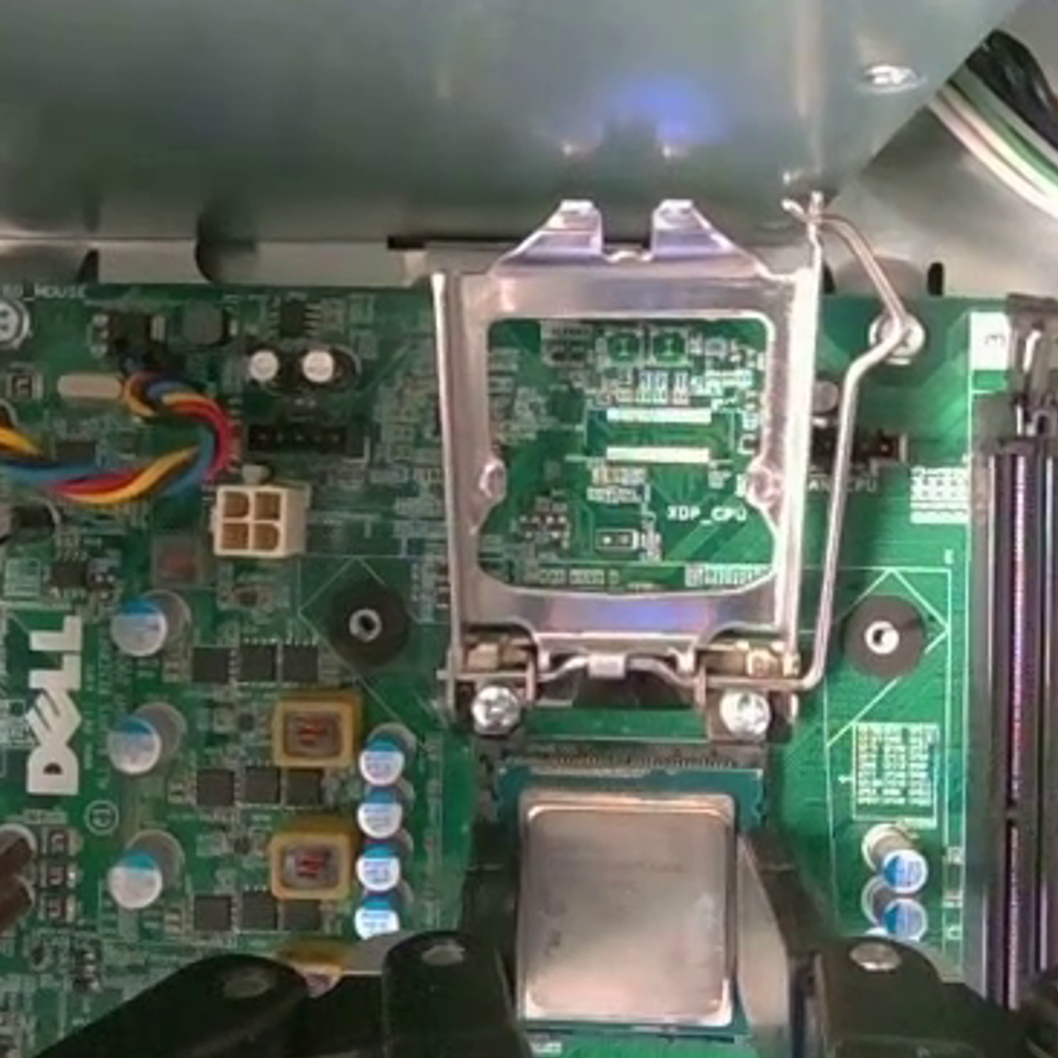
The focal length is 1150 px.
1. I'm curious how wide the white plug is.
13 millimeters
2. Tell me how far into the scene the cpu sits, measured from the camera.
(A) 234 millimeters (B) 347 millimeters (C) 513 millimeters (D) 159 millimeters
(D) 159 millimeters
